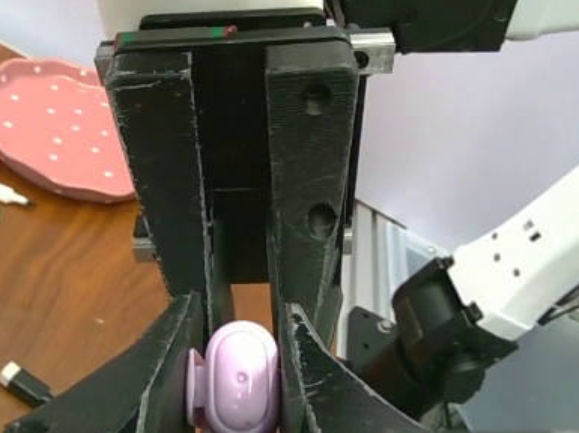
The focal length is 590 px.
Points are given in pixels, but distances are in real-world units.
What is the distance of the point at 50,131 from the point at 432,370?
399 mm

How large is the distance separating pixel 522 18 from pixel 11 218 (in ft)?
1.29

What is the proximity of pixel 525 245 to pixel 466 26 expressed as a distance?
218 mm

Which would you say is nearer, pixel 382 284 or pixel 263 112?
pixel 263 112

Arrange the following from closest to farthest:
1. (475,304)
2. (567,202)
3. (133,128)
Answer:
(133,128)
(567,202)
(475,304)

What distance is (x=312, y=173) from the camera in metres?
0.15

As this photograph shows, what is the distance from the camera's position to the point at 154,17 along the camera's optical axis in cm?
14.9

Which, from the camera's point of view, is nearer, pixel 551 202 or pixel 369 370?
pixel 551 202

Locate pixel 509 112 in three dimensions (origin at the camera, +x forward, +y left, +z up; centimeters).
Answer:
(67.2, -24.9, 11.9)

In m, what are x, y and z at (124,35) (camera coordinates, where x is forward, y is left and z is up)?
(0.148, 0.042, 0.046)

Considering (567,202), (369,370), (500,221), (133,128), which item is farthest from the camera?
(500,221)

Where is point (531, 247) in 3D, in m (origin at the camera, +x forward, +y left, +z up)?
(0.395, -0.161, -0.021)

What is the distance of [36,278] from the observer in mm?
434

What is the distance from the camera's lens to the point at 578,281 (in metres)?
0.40

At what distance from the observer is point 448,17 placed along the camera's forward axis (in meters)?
0.22

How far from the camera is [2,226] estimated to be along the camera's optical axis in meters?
0.45

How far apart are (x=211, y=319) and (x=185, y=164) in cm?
4.2

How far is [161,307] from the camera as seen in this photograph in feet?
1.57

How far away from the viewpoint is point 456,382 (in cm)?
43.4

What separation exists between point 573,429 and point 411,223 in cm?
30.0

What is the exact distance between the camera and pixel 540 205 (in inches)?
15.81
